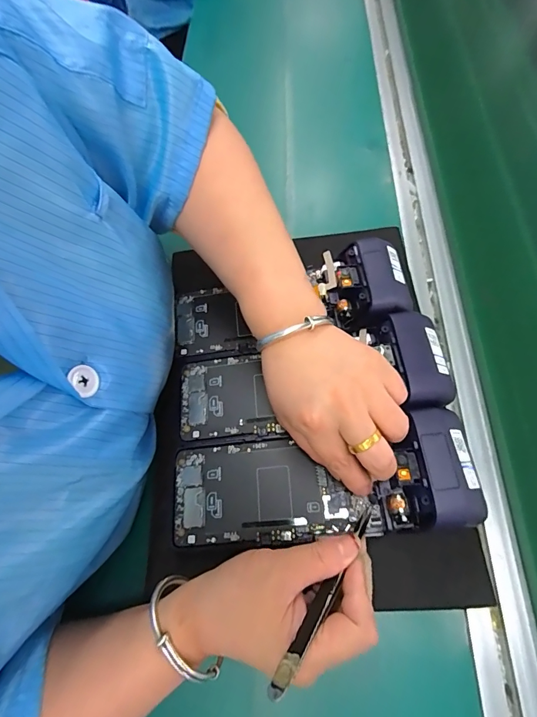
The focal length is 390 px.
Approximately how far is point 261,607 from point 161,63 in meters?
0.35

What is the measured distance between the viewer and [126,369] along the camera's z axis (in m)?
0.26

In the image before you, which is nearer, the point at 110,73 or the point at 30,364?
the point at 30,364

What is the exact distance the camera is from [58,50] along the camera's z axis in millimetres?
220

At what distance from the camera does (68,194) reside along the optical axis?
22.3 cm

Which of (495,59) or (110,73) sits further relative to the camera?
(495,59)

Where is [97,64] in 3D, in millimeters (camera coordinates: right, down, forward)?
(-101, -174, 231)

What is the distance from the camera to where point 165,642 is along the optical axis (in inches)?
8.94

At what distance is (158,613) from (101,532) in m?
0.06

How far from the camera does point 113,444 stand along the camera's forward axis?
246 mm

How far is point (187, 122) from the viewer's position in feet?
0.91

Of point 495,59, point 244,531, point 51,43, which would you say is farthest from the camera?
point 495,59

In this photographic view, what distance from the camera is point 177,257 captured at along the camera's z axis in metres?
0.43

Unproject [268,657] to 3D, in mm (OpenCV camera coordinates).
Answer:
(0, 163, 212)

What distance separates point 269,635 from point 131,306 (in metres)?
0.22

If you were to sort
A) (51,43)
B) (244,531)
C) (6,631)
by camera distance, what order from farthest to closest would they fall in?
1. (244,531)
2. (51,43)
3. (6,631)

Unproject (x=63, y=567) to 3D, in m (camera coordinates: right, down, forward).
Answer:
(-0.115, 0.117, 0.218)

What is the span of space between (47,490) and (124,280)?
0.14 m

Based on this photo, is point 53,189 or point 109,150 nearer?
point 53,189

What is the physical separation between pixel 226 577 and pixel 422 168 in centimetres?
47.6

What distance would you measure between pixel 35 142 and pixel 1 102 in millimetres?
20

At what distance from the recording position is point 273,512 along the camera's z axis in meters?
0.30

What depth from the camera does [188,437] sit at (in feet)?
1.09
